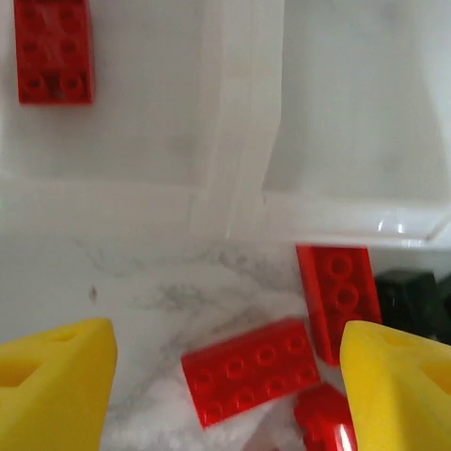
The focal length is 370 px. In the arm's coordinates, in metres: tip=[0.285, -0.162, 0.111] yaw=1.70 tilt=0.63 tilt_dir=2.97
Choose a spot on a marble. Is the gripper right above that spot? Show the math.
Marble: at (175, 298)
Spot straight below the gripper: (188, 294)
Gap right in the image ≈ -0.007 m
Gap up in the image ≈ -0.001 m
Image right, in the arm's axes = (cos(yaw), sin(yaw)) = (cos(1.70), sin(1.70)) = (-0.129, 0.992)
Image up, in the arm's axes = (-sin(yaw), cos(yaw)) = (-0.992, -0.129)
Move = gap right · image right + gap up · image up = -0.007 · (-0.129, 0.992) + (-0.001) · (-0.992, -0.129) = (0.002, -0.007) m
New position = tip + move = (0.285, -0.162) + (0.002, -0.007) = (0.287, -0.169) m
Length of the move = √(0.002² + (-0.007)²) = 0.007 m
Lined up (within 0.02 m)? 0.007 < 0.02, so yes
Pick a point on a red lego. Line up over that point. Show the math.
Red lego: at (267, 364)
Spot straight below the gripper: (188, 294)
Gap right in the image ≈ 0.035 m
Gap up in the image ≈ -0.030 m
Image right, in the arm's axes = (cos(yaw), sin(yaw)) = (cos(1.70), sin(1.70)) = (-0.129, 0.992)
Image up, in the arm's axes = (-sin(yaw), cos(yaw)) = (-0.992, -0.129)
Move = gap right · image right + gap up · image up = 0.035 · (-0.129, 0.992) + (-0.030) · (-0.992, -0.129) = (0.025, 0.039) m
New position = tip + move = (0.285, -0.162) + (0.025, 0.039) = (0.310, -0.123) m
Length of the move = √(0.025² + 0.039²) = 0.046 m
Lined up already (within 0.02 m)? 0.046 ≥ 0.02, so no
